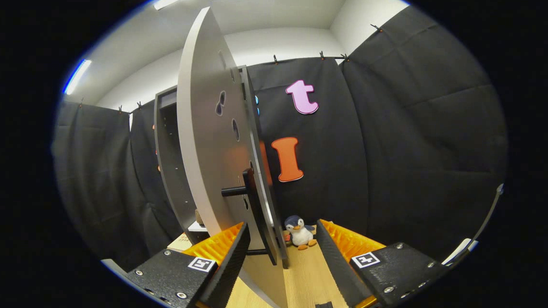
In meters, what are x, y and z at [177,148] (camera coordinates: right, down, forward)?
(-0.413, -0.031, 0.586)

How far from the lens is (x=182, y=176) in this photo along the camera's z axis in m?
0.582

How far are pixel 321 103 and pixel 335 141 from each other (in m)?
0.316

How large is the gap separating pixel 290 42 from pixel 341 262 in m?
1.594

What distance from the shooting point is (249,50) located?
3.477ft

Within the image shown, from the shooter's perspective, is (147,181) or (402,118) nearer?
(402,118)

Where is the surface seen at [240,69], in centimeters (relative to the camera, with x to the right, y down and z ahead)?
(-12.2, -34.9, 48.1)

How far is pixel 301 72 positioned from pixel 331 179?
0.902 m

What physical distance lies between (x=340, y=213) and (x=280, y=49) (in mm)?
1585

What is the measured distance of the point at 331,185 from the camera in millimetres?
998

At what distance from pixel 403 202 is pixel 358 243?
3.213ft

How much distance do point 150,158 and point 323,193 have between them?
1.318 m

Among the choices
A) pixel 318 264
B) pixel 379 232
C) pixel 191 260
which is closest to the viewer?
pixel 191 260

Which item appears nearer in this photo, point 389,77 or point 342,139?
point 389,77

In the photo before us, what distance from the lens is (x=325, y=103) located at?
990 millimetres

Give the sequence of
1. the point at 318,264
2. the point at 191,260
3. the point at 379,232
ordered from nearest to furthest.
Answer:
the point at 191,260 → the point at 318,264 → the point at 379,232

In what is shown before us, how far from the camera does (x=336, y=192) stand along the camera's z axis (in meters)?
0.997

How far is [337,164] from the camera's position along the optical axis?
0.993m

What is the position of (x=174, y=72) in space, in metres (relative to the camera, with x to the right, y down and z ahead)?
(-0.905, -0.849, 1.017)

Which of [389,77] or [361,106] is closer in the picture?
[389,77]

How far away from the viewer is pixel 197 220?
47.7cm

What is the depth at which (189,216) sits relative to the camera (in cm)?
53.4

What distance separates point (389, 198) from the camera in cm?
79.7
